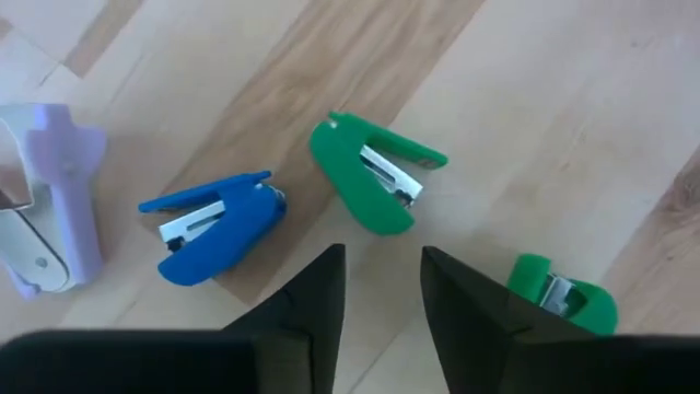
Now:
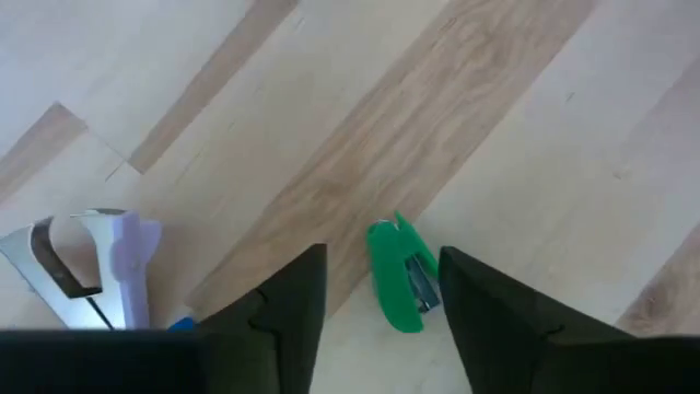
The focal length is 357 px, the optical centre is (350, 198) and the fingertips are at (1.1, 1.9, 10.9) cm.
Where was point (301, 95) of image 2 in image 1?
out of view
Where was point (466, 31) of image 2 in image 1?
out of view
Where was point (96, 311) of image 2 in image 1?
[27, 225]
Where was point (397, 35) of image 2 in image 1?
out of view
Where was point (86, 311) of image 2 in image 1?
[15, 225]
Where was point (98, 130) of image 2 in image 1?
[26, 30]
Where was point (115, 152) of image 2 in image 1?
[46, 54]
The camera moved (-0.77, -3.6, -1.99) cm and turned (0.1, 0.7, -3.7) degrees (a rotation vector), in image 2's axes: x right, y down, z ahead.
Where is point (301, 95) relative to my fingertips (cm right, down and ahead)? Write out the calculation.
Same point in image 1: out of view, so can't triangulate
Depth ≈ 13.8 cm
Right of the camera = (x − centre x) × depth ÷ focal length = (301 − 350) × 13.8 ÷ 357 = -1.9 cm
Down from the camera = (y − centre y) × depth ÷ focal length = (95 − 198) × 13.8 ÷ 357 = -4.0 cm
Offset = (right, down, depth) − fingertips = (-1.9, -4.0, 13.8) − (1.1, 1.9, 10.9) = (-3.0, -5.9, 2.9) cm
Between the fingers? no
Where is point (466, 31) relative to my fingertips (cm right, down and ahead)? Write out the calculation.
Same point in image 1: out of view, so can't triangulate
Depth ≈ 14.0 cm
Right of the camera = (x − centre x) × depth ÷ focal length = (466 − 350) × 14.0 ÷ 357 = 4.5 cm
Down from the camera = (y − centre y) × depth ÷ focal length = (31 − 198) × 14.0 ÷ 357 = -6.5 cm
Offset = (right, down, depth) − fingertips = (4.5, -6.5, 14.0) − (1.1, 1.9, 10.9) = (3.4, -8.4, 3.1) cm
Between the fingers? no
